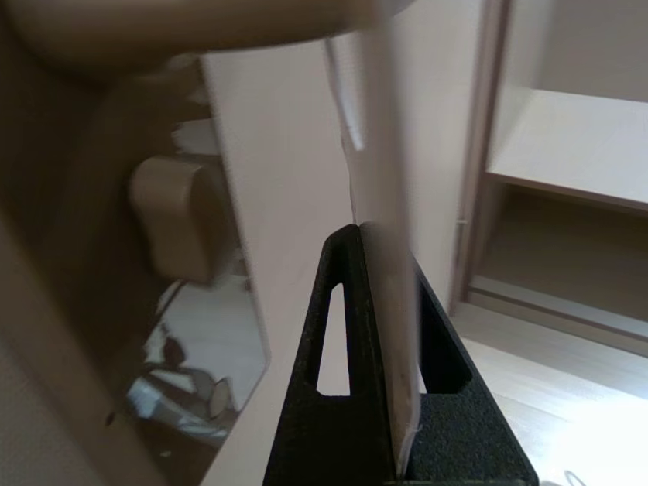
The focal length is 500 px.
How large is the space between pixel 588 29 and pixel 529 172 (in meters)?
0.518

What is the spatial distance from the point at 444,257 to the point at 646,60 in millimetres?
784

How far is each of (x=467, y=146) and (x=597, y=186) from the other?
0.292 metres

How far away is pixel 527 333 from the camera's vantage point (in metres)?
1.280

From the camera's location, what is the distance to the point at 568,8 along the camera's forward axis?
135.4 cm

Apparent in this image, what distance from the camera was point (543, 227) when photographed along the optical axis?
1501 mm

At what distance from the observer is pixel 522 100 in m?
1.311

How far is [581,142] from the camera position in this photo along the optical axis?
122.7 cm

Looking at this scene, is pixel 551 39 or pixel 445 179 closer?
pixel 445 179

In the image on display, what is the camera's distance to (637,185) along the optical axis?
1078 millimetres

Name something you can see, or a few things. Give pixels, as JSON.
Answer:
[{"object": "door handle", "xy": [189, 16]}, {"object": "sign", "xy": [385, 232]}]

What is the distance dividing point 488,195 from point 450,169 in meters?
0.283

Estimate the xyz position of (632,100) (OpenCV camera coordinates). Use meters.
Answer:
(0.837, -0.387, 1.378)

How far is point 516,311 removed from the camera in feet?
4.306

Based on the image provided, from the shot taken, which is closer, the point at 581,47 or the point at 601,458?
the point at 601,458

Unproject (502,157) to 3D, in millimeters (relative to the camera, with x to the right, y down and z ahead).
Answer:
(416, -201, 1189)

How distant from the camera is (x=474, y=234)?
4.005ft
